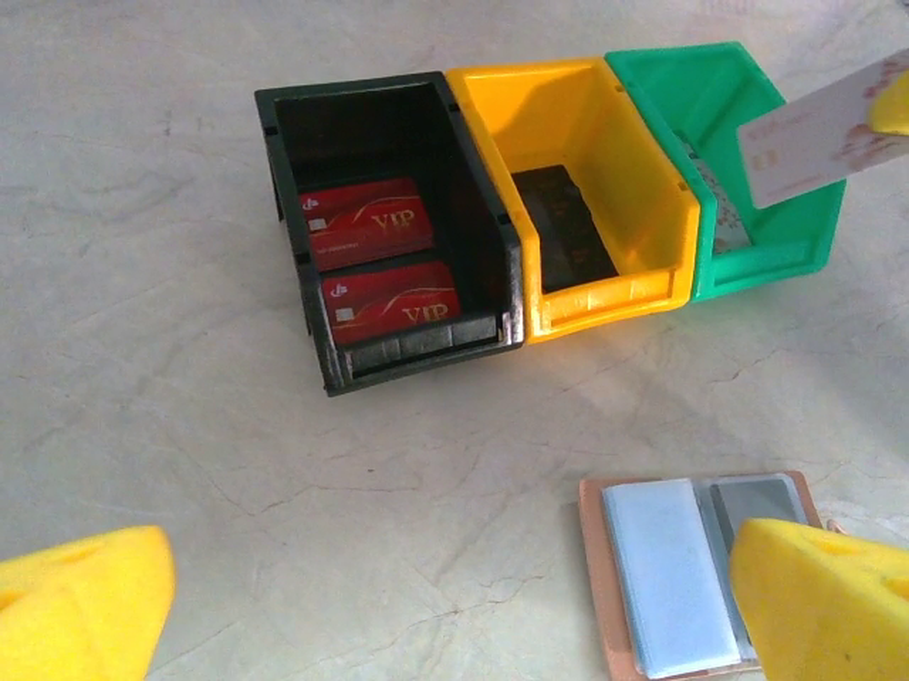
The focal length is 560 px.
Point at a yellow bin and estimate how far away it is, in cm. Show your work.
Position in the image: (604, 212)
Opposite edges: (548, 62), (626, 316)
Span in pixels = sqrt((626 - 548)^2 + (316 - 62)^2) = 266 px
True span: about 18.3 cm
Distance from the camera = focal length * true span / span in pixels = 560 * 18.3 / 266 = 38.5 cm
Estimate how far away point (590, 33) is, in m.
0.531
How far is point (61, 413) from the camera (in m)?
0.308
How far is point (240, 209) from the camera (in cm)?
38.4
